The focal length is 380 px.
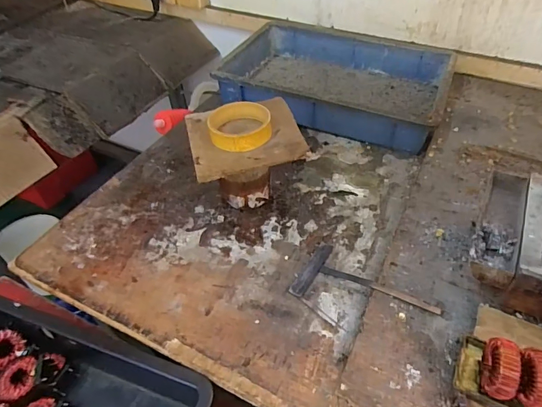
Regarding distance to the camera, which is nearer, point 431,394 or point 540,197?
point 431,394

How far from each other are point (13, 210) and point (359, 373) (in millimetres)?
1314

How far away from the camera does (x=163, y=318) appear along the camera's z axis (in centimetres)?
47.4

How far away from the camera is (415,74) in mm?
824

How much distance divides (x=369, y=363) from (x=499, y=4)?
74.6 centimetres

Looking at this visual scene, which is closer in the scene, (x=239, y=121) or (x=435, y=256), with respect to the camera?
(x=435, y=256)

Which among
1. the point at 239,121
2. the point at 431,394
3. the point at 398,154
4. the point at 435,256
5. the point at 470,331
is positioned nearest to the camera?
the point at 431,394

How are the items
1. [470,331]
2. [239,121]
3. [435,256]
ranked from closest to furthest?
1. [470,331]
2. [435,256]
3. [239,121]

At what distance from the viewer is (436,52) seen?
793mm

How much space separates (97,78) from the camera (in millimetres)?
880

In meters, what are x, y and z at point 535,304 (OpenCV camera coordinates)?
(0.285, 0.109, 0.399)

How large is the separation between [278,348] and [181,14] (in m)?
0.960

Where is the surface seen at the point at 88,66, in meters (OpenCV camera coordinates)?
(-0.402, -0.303, 0.874)

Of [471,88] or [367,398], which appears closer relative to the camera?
[367,398]

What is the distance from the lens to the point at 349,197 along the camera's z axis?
0.608 m

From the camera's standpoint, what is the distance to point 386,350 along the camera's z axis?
41.2 centimetres

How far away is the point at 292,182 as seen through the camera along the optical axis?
63.5 centimetres

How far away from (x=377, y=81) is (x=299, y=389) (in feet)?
2.208

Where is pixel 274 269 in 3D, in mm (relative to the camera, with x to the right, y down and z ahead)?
(5, 89, 521)

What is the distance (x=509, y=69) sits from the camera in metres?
0.784

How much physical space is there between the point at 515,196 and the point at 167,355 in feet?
1.544

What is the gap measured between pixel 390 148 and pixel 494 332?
35.9 centimetres

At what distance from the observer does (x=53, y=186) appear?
1.466m
